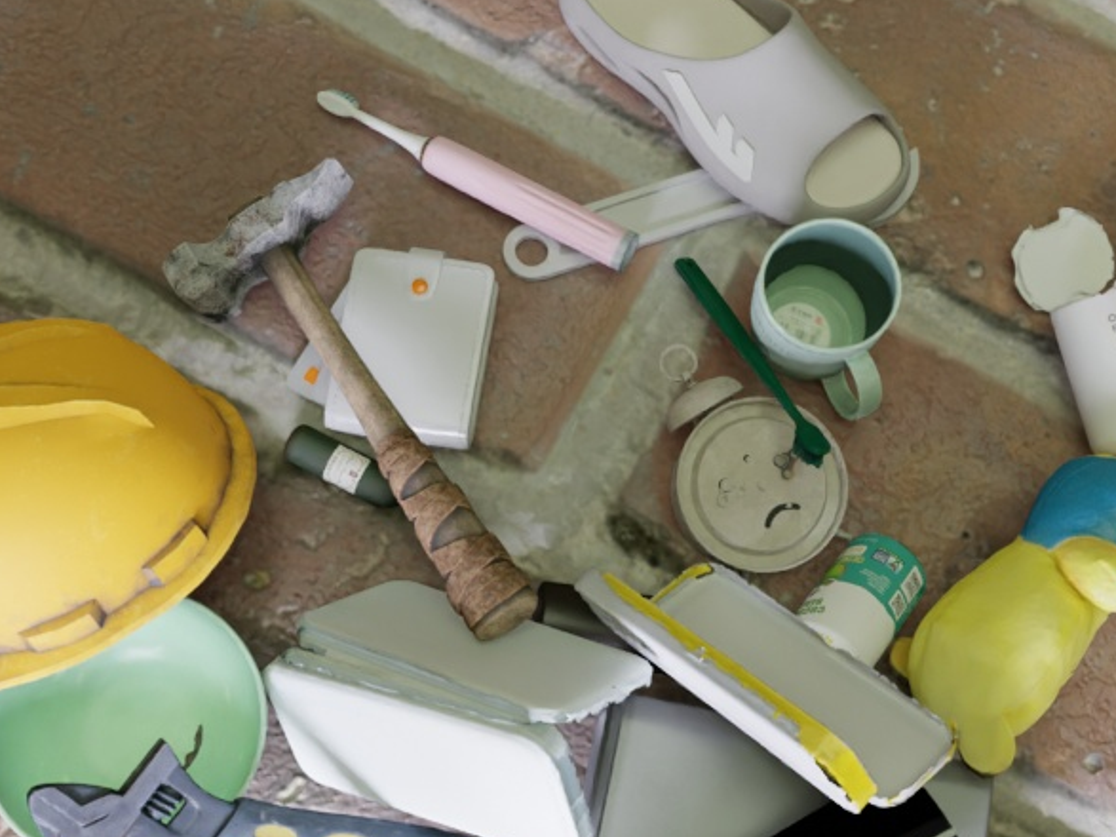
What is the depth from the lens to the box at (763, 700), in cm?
92.6
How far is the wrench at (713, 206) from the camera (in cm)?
111.0
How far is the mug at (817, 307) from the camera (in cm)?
105.4
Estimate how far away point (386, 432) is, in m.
0.97
